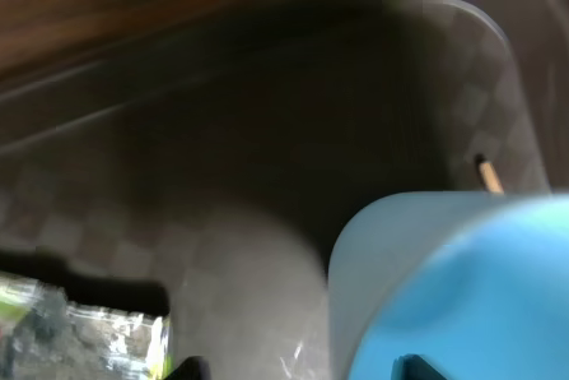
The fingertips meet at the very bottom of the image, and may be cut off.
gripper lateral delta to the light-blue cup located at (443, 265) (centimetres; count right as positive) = 5.1
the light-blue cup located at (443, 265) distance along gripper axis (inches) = 2.2
